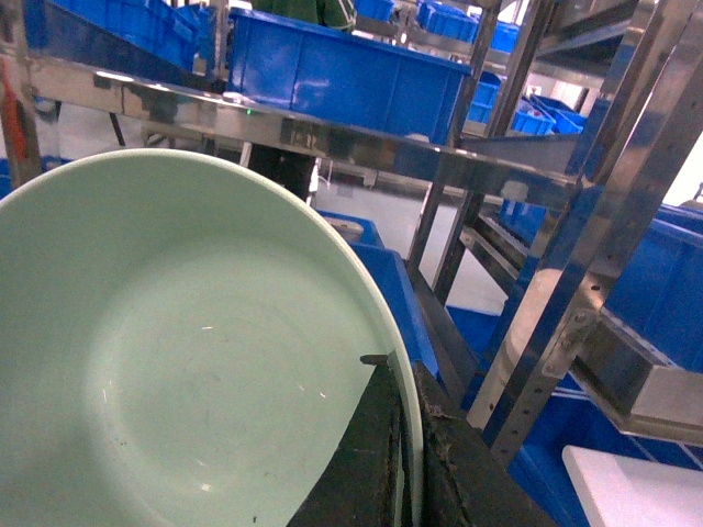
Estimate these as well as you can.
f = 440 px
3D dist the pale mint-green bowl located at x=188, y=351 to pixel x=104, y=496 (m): 0.048
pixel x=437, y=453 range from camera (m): 0.071
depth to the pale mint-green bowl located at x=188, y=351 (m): 0.130
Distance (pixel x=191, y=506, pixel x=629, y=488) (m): 0.665
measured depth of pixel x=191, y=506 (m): 0.125
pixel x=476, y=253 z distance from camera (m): 1.121
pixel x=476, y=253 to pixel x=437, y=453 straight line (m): 1.092
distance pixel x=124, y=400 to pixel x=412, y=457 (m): 0.096
